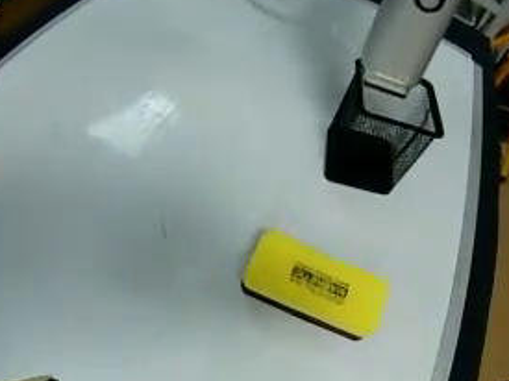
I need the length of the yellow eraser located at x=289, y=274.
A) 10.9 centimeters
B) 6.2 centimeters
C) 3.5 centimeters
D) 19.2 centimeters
A)
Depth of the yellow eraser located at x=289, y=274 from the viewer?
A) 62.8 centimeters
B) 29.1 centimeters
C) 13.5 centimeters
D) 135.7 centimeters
B)
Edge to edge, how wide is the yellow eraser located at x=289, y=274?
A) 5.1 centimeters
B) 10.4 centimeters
A)
